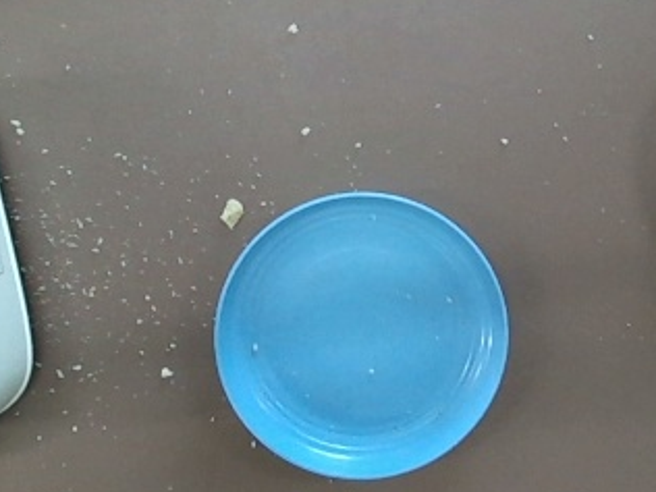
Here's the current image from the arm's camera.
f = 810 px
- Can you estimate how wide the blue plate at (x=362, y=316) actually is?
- 0.196 metres
